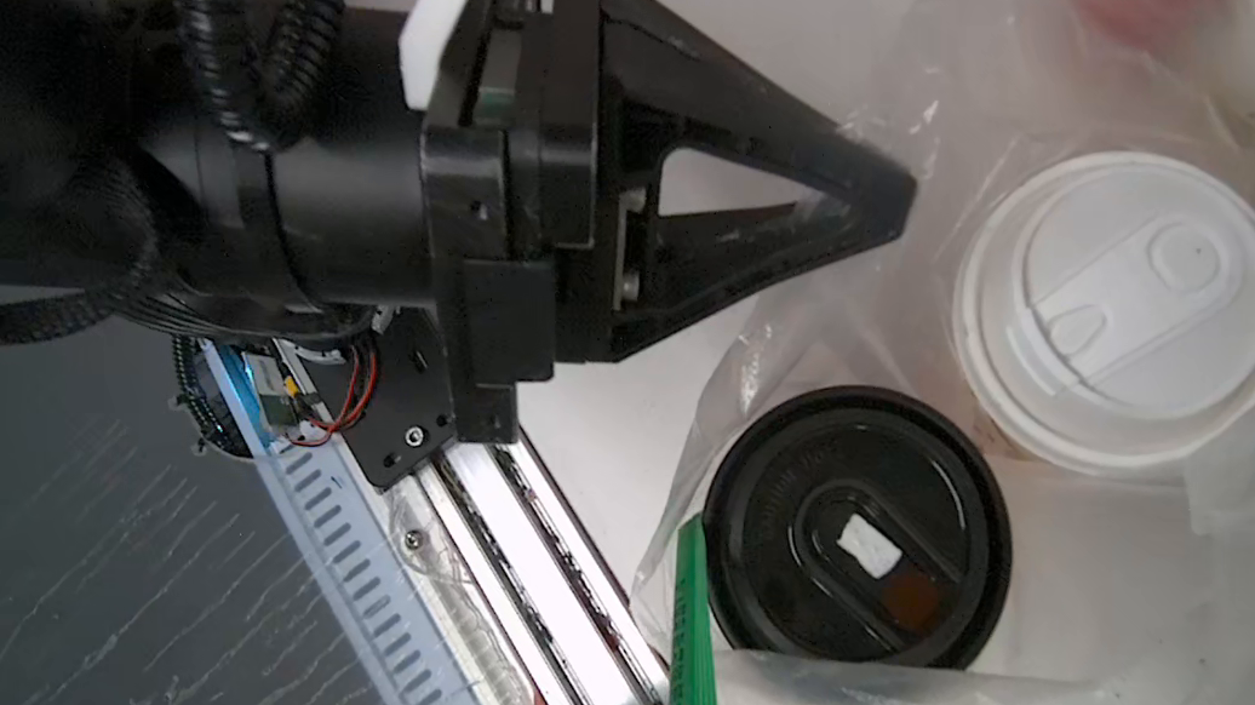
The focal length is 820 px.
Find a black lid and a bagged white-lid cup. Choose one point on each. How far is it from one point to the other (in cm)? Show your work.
Black lid: at (851, 514), depth ≈ 23.3 cm
Bagged white-lid cup: at (1125, 291), depth ≈ 22.6 cm
Difference in the image plane ≈ 9.5 cm
Depth difference = 23.3 − 22.6 = 0.7 cm
Distance = √(difference in the image plane² + depth difference²) = √(9.5² + 0.7²) = 9.5 cm
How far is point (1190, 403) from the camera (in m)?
0.221
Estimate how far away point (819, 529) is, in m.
0.233
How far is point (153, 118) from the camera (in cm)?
14.9
